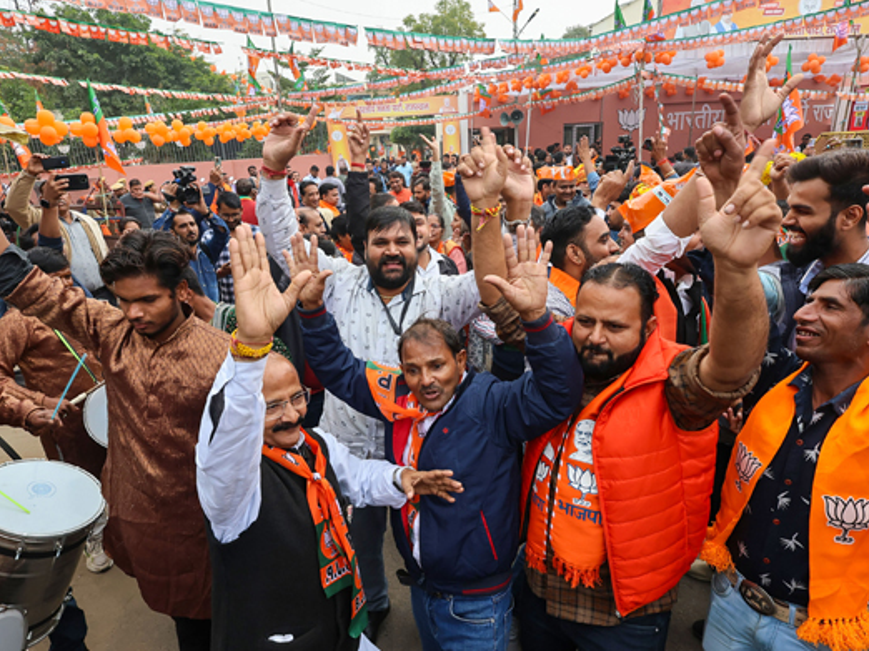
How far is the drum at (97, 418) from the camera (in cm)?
272.9
